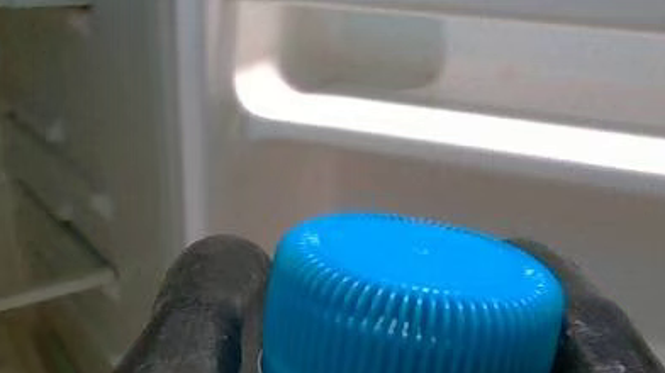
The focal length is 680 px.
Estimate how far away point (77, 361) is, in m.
0.62
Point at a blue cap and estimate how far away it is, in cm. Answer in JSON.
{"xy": [413, 329], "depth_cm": 6.0}
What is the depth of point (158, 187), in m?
0.37
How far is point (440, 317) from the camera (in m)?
0.06
